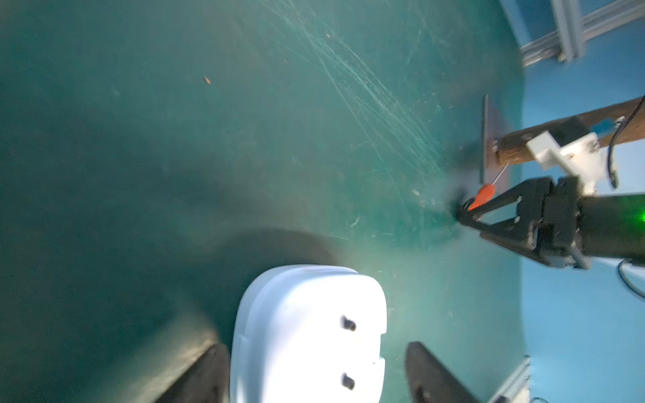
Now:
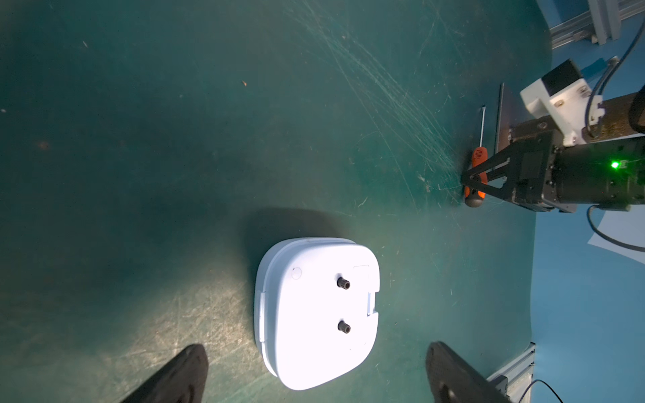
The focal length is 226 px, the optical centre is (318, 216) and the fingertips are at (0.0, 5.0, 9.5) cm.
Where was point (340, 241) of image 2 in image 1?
[340, 270]
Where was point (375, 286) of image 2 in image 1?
[382, 326]
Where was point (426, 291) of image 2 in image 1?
[426, 316]
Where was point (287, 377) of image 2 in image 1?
out of view
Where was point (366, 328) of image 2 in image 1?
[371, 380]
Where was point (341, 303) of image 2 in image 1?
[345, 350]
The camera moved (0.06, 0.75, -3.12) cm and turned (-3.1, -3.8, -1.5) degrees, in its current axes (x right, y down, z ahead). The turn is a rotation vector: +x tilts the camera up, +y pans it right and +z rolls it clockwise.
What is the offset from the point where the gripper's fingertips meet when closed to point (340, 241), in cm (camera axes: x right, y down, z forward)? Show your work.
Match in image 1: (340, 270)
Lens distortion: small, but non-square pixels can throw off triangulation
Depth: about 16.4 cm
Right of the camera = (x - centre x) * depth / focal length = (340 - 318) * 16.4 / 226 = 1.6 cm
Down from the camera = (y - centre y) * depth / focal length = (241 - 216) * 16.4 / 226 = 1.8 cm
From the fingertips = (right, down, depth) - fingertips = (1.6, 1.8, 16.4) - (0.0, 5.0, 9.5) = (1.6, -3.2, 6.9) cm
If I closed now, would that point be between the fingertips? no
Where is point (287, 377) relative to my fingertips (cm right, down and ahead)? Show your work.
Match in image 1: out of view, so can't triangulate
Depth: about 13.7 cm
Right of the camera: about -1.9 cm
Down from the camera: about 9.1 cm
From the fingertips = (right, down, depth) - fingertips = (-1.9, 9.1, 13.7) - (0.0, 5.0, 9.5) = (-1.9, 4.1, 4.2) cm
If I closed now, would that point be between the fingertips? no
